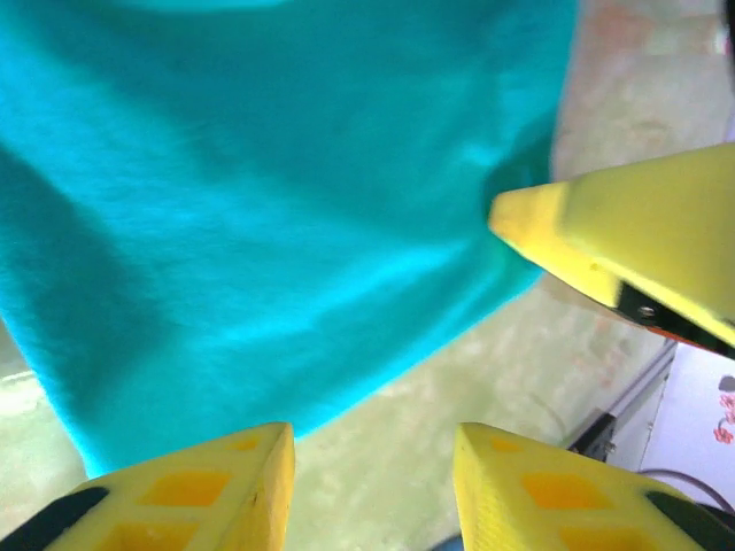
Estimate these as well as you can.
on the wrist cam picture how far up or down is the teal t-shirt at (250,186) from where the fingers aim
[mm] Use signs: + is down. -36
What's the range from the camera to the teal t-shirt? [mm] 117
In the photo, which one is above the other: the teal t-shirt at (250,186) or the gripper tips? the teal t-shirt at (250,186)
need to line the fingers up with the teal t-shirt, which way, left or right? left
